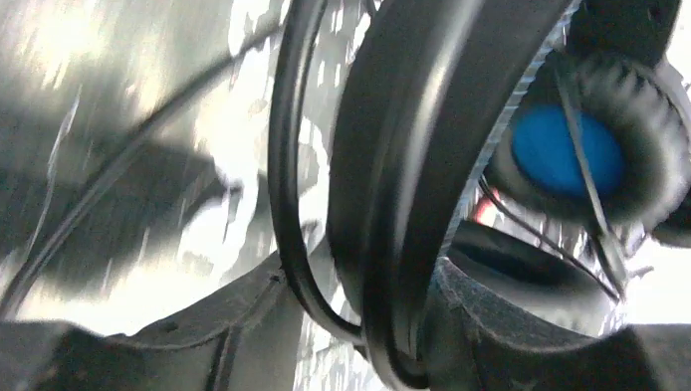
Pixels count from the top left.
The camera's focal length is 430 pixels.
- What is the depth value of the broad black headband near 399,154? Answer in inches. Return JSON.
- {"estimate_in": 3.0}
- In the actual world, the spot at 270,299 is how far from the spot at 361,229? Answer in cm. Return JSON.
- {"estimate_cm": 2.9}
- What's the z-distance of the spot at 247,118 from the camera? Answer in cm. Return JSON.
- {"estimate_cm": 16.2}
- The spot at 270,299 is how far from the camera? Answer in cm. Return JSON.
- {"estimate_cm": 9.9}
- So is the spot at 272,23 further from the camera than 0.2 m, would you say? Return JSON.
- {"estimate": false}
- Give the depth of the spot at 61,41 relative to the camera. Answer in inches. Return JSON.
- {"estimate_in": 4.8}
